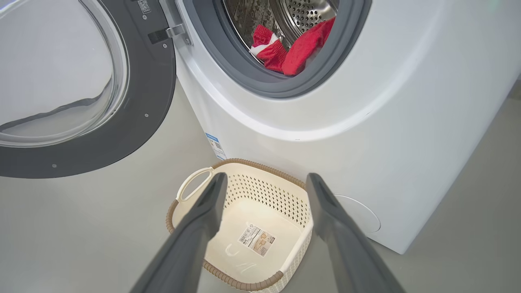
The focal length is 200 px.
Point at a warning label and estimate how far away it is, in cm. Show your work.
Location: (257, 239)
Edge pixels: (244, 231), (270, 247)
Size in the image = sqrt((270 - 244)**2 + (247 - 231)**2) = 31 px
True size ~ 7.3 cm
Distance = focal length * true size / size in the image = 200 * 7.3 / 31 = 47.1 cm
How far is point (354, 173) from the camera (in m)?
0.32
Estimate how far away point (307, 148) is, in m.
0.36
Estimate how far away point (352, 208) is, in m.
0.38
